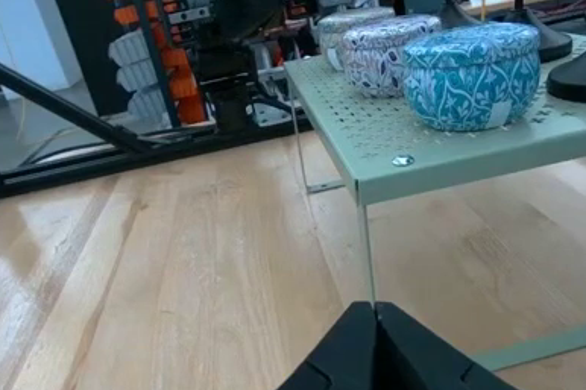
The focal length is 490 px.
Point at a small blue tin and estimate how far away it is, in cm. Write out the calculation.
Position in the image: (472, 64)
Edge pixels: (407, 76), (538, 76)
Size in pixels = 538 - 407 = 131 px
Physical size ≈ 5.7 cm
Depth = focal length × physical size / size in pixels = 490 × 5.7 / 131 = 21.3 cm
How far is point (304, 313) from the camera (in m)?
0.350
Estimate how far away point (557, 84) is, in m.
0.246
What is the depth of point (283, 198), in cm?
53.1
